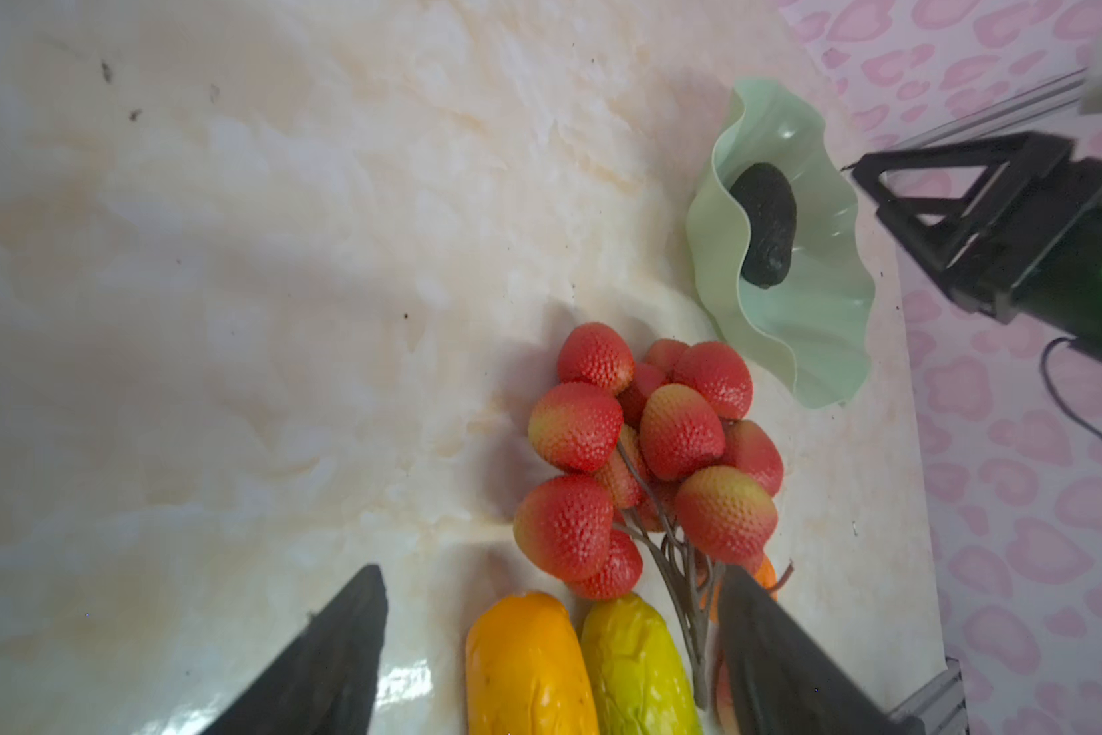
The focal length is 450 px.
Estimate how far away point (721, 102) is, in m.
0.400
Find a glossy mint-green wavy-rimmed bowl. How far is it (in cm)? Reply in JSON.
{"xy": [798, 325], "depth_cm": 37.9}
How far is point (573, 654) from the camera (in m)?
0.170
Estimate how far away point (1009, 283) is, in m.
0.216
